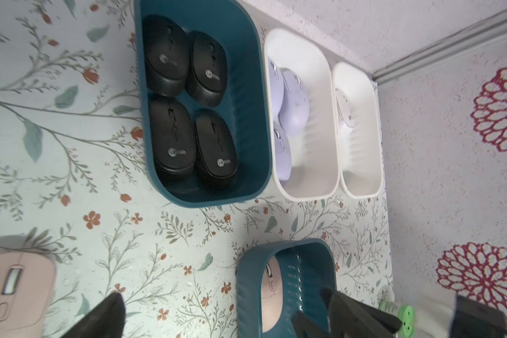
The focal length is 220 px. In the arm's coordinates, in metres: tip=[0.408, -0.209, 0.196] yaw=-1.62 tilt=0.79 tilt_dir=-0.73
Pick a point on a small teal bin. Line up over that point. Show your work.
Small teal bin: at (200, 9)
Spot straight below the gripper: (143, 243)
Offset right in the picture ≈ 0.054 m
Offset up in the picture ≈ 0.282 m
Picture right, in the arm's axes = (cos(yaw), sin(yaw)) = (cos(-1.62), sin(-1.62)) = (-0.049, -0.999)
Picture up, in the arm's axes = (-sin(yaw), cos(yaw)) = (0.999, -0.049)
Move = offset right · picture right + offset up · picture up = 0.054 · (-0.049, -0.999) + 0.282 · (0.999, -0.049) = (0.279, -0.068) m
Goal = tip + move = (0.408, -0.209) + (0.279, -0.068) = (0.687, -0.277) m
Distance to move = √(0.279² + (-0.068)²) = 0.287 m
Already lined up (within 0.02 m)? 0.287 ≥ 0.02, so no
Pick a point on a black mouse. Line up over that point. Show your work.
Black mouse: at (166, 43)
Spot straight below the gripper: (143, 243)
Offset right in the picture ≈ 0.014 m
Offset up in the picture ≈ 0.228 m
Picture right, in the arm's axes = (cos(yaw), sin(yaw)) = (cos(-1.62), sin(-1.62)) = (-0.049, -0.999)
Picture up, in the arm's axes = (-sin(yaw), cos(yaw)) = (0.999, -0.049)
Move = offset right · picture right + offset up · picture up = 0.014 · (-0.049, -0.999) + 0.228 · (0.999, -0.049) = (0.227, -0.025) m
Goal = tip + move = (0.408, -0.209) + (0.227, -0.025) = (0.635, -0.234) m
Distance to move = √(0.227² + (-0.025)²) = 0.228 m
Already lined up (within 0.02 m)? 0.228 ≥ 0.02, so no
